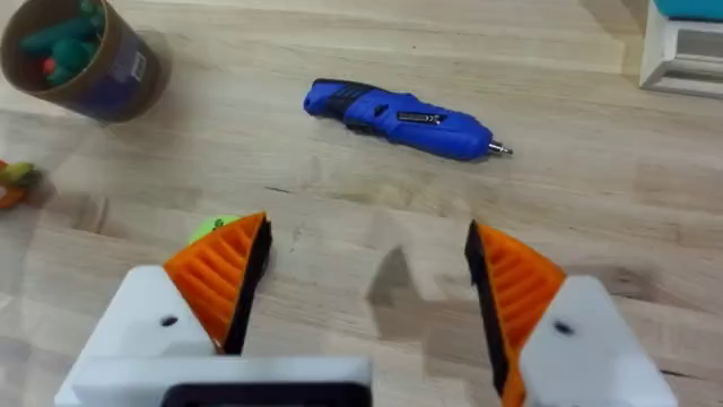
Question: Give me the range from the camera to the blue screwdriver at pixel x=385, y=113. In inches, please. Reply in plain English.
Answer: From where the picture was taken, the blue screwdriver at pixel x=385, y=113 is about 16.9 in away.

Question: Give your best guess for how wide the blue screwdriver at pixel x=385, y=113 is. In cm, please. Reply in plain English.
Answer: The true width of the blue screwdriver at pixel x=385, y=113 is 5.0 cm.

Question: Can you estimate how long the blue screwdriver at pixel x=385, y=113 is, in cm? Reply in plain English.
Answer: Judging from the image, the blue screwdriver at pixel x=385, y=113 is about 22.5 cm long.

